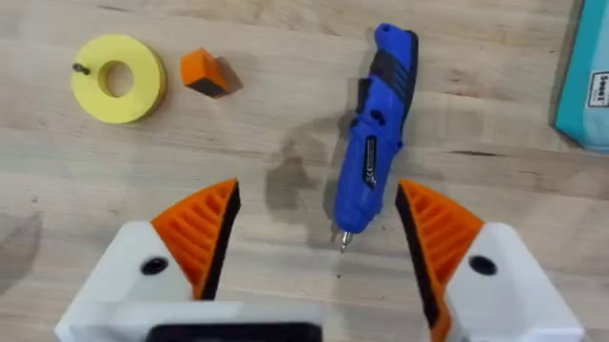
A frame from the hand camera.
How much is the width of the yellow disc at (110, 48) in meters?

About 0.092 metres

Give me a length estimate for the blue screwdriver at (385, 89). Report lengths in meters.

About 0.199 metres

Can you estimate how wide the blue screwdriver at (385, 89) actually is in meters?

About 0.053 metres

